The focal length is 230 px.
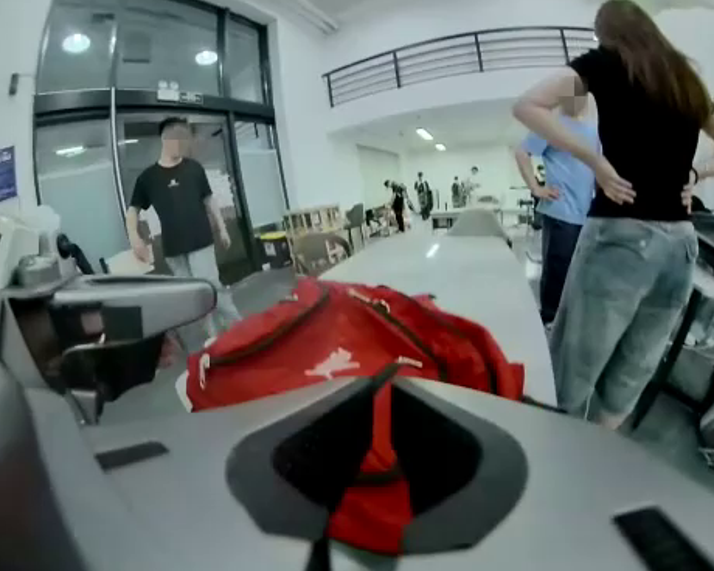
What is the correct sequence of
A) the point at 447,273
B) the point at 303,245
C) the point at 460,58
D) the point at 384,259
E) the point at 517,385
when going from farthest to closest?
the point at 460,58
the point at 303,245
the point at 384,259
the point at 447,273
the point at 517,385

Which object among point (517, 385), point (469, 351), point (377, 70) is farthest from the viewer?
point (377, 70)

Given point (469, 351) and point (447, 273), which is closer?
point (469, 351)

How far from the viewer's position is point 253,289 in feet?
10.041

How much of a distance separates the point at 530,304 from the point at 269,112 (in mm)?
4519

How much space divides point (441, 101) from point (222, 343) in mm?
4473

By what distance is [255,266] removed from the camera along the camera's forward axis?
363.2 centimetres

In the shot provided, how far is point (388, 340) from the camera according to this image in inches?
13.08

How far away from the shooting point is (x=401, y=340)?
33.0 centimetres

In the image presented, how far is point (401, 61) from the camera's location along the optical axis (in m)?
3.080

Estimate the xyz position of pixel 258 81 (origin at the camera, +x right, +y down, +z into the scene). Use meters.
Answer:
(-1.808, -3.451, 3.077)

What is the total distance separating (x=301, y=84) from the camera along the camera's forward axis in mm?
3371

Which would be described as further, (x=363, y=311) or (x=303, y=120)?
(x=303, y=120)

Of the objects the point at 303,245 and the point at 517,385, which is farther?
the point at 303,245

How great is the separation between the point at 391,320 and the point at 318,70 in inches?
214.69

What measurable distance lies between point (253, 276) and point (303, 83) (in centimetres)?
359.9

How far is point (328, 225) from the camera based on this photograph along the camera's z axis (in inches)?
113.92

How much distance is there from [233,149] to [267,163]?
71.0cm

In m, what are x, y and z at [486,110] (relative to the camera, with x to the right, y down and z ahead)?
(2.286, -3.127, 3.154)

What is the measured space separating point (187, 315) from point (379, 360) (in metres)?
0.239

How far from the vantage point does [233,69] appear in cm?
264.5

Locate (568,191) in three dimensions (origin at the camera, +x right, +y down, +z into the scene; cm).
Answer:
(117.3, -50.4, 93.7)

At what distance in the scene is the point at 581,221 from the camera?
0.948 m
